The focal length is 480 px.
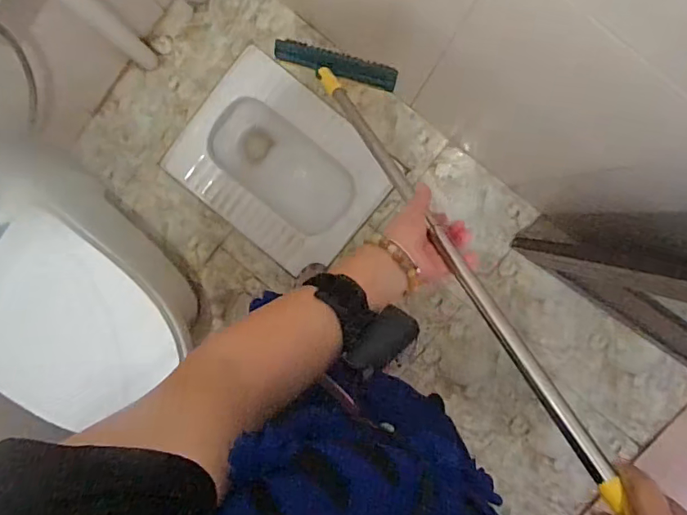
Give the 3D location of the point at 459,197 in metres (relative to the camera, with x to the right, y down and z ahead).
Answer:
(0.308, -0.161, 1.304)

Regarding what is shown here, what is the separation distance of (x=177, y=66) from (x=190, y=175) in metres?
0.281

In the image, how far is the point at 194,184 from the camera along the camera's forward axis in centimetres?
125.9

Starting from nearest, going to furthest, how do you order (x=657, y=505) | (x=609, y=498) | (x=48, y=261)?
1. (x=657, y=505)
2. (x=609, y=498)
3. (x=48, y=261)

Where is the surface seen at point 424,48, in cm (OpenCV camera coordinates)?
(19.1, -50.1, 116.1)

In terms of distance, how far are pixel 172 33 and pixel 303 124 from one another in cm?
40.3

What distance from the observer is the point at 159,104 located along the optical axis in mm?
1233

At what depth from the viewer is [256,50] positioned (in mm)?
1224

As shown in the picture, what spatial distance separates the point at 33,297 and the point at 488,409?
1.138 m

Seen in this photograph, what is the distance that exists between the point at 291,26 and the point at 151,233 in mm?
650

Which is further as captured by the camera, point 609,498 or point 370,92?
point 370,92

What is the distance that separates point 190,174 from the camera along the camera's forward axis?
1.260m

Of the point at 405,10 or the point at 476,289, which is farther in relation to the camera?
the point at 405,10

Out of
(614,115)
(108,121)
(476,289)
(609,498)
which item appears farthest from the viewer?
(108,121)

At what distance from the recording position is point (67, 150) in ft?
3.852

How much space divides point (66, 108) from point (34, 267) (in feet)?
1.631

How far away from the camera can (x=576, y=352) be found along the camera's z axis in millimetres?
1310

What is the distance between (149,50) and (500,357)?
123.0cm

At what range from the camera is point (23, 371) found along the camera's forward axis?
2.903 feet

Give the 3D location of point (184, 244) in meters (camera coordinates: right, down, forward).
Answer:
(-0.430, -0.034, 1.263)

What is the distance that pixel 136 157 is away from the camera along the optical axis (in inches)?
48.75

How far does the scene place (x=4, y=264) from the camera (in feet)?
2.726
